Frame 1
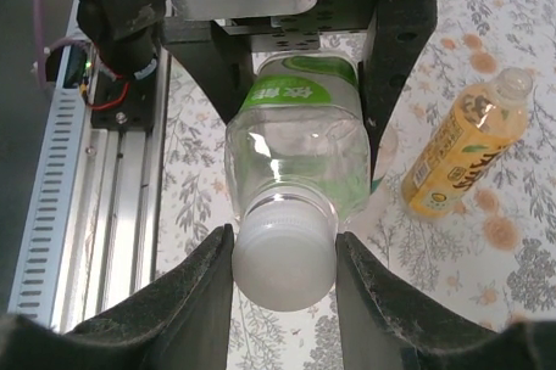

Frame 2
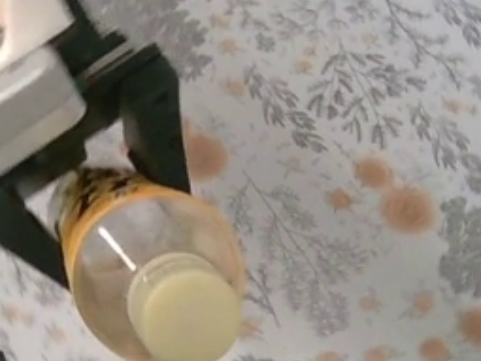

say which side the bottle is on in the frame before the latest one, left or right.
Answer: right
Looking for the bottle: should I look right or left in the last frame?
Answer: left
